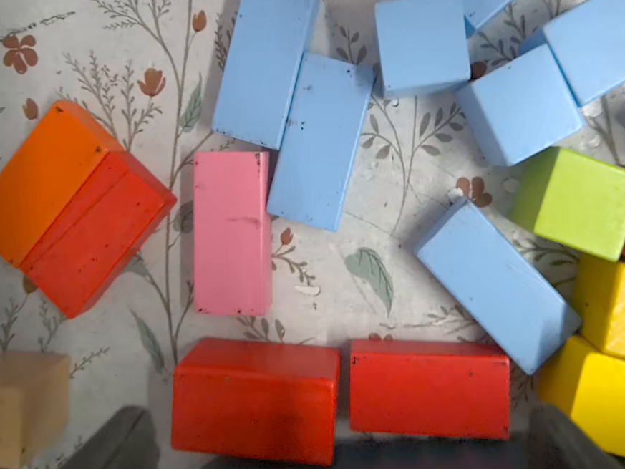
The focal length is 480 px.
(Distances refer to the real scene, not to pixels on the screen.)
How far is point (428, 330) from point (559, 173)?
76 millimetres

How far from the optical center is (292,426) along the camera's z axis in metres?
0.18

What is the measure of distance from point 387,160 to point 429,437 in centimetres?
10.2

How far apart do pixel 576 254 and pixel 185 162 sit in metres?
0.16

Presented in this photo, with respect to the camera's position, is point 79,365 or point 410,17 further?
point 79,365

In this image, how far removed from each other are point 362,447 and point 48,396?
0.401ft

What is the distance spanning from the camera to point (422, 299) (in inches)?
7.61

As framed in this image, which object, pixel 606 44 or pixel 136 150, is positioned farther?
pixel 136 150

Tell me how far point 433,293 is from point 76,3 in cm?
18.0

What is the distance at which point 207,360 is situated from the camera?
0.617 ft

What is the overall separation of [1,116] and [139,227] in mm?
78

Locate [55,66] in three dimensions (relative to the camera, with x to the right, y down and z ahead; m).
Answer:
(-0.104, -0.065, 0.198)

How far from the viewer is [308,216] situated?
7.17 inches

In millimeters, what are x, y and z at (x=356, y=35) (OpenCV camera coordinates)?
(17, -73, 179)

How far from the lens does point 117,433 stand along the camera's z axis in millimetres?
81

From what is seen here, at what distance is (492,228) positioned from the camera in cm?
17.3

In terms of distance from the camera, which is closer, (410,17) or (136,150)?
(410,17)

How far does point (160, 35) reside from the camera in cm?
18.9

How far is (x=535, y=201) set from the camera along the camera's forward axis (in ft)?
0.54

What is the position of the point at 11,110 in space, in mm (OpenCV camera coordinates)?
(-123, -49, 203)

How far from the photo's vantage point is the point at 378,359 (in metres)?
0.18
